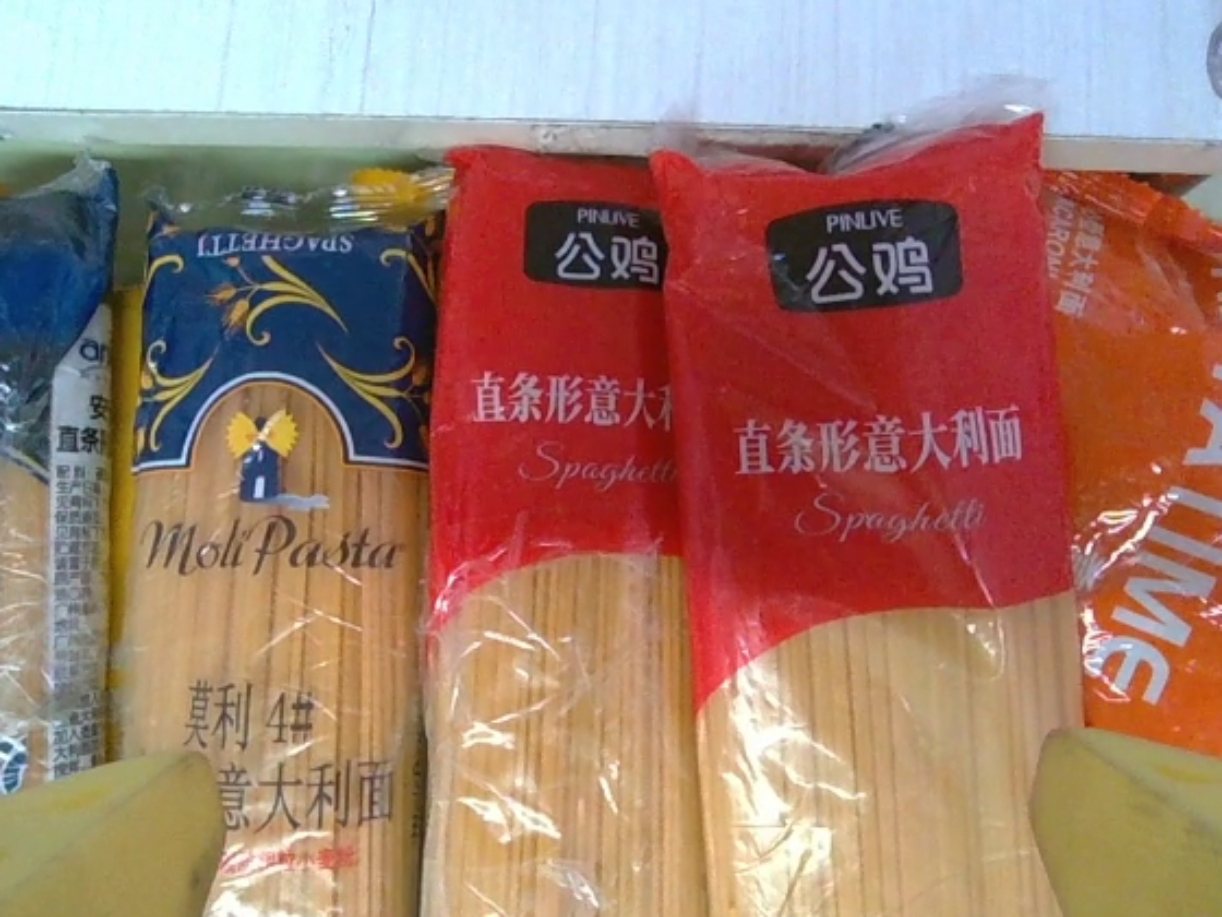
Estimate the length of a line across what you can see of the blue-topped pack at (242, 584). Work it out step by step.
Real size ~ 7.6 cm
Edge pixels: (126, 580), (422, 591)
Apparent size = sqrt((422 - 126)**2 + (591 - 580)**2) = 296 px
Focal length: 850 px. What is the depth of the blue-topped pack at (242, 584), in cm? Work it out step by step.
Distance = focal length * real size / apparent size = 850 * 7.6 / 296 = 21.8 cm
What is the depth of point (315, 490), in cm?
20.1
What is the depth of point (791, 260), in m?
0.175
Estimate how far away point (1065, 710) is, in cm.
18.2
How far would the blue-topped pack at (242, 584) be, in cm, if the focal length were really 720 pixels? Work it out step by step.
Distance = focal length * real size / apparent size = 720 * 7.6 / 296 = 18.5 cm
